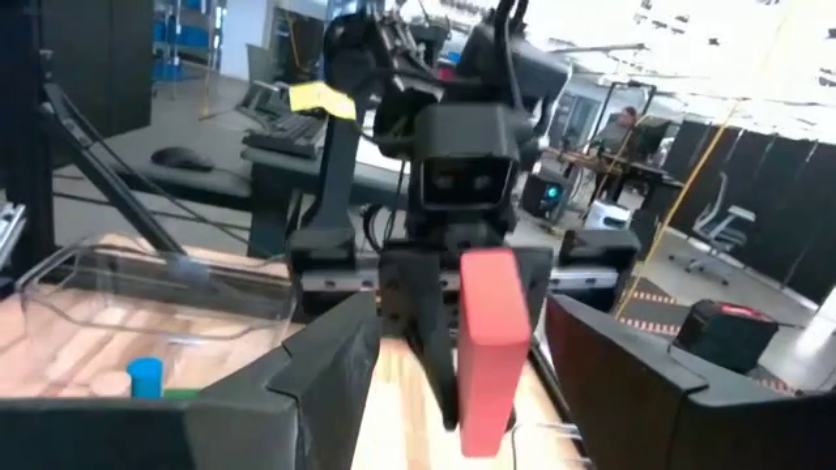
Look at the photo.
What is the Euclidean distance from the gripper fingertips to the red bar block at x=494, y=328 (millimeters)?
=> Approx. 8 millimeters.
